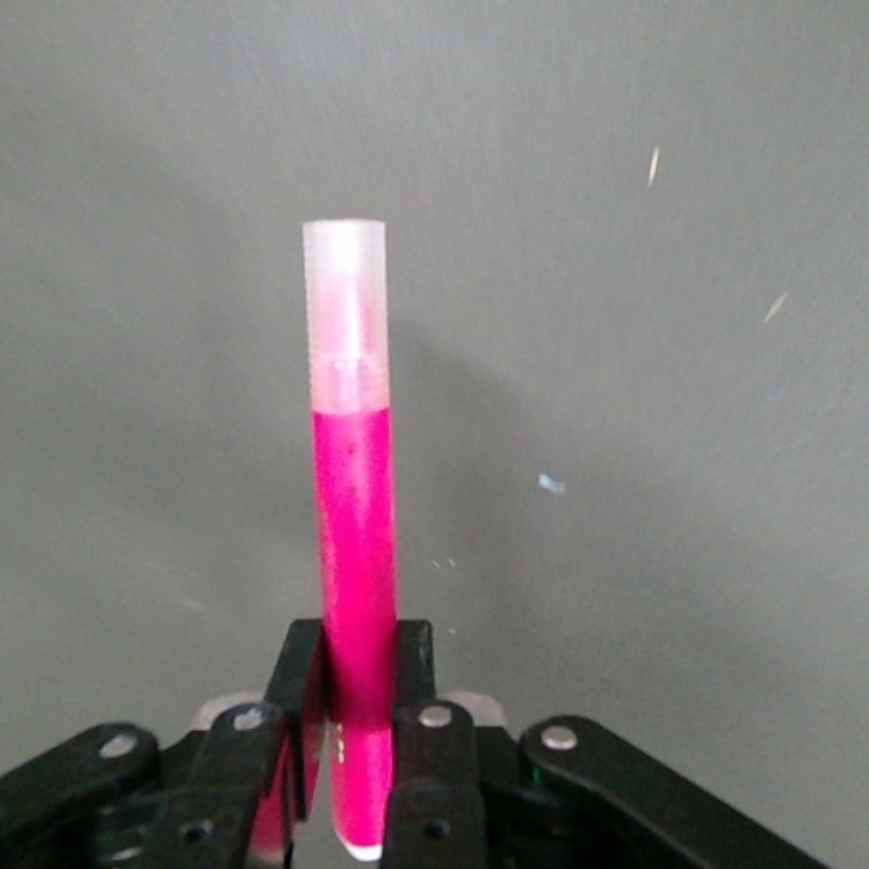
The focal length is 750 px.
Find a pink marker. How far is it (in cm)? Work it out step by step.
Pixel: (347, 252)
Opposite edges: (320, 541), (395, 538)
Apparent span = √((395 − 320)² + (541 − 538)²) = 75 px
Physical span ≈ 1.4 cm
Distance from the camera = focal length × physical span / apparent span = 750 × 1.4 / 75 = 14.0 cm
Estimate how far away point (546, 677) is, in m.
0.240
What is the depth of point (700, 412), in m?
0.219
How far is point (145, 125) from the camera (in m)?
0.220
